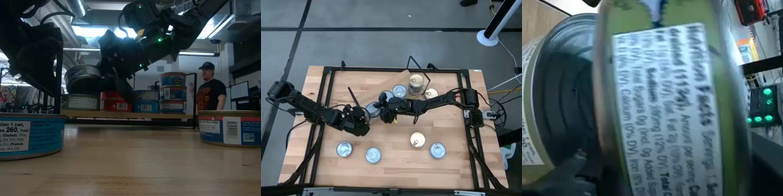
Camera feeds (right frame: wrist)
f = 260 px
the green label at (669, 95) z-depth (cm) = 6.9
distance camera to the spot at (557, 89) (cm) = 10.4
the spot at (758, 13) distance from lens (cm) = 381.7
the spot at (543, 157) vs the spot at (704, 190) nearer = spot at (704, 190)
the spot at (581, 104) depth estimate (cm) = 11.3
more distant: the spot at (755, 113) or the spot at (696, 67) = spot at (755, 113)
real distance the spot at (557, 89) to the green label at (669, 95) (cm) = 5.5
